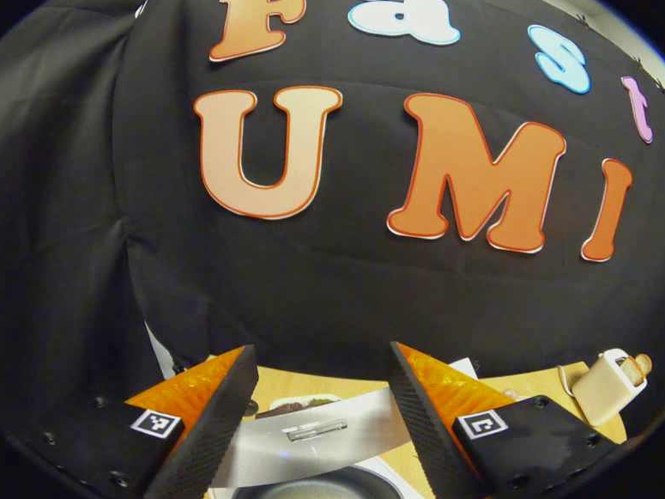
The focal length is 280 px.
pixel <264, 46> distance to camera: 0.403 m
pixel <152, 267> z distance from camera: 0.657 m
real distance pixel <152, 267> to pixel <264, 46>: 0.699 m
more distant: pixel <332, 276> or pixel <173, 426>: Pixel <332, 276>
pixel <435, 139>-pixel <181, 255> closer to camera: Pixel <435, 139>
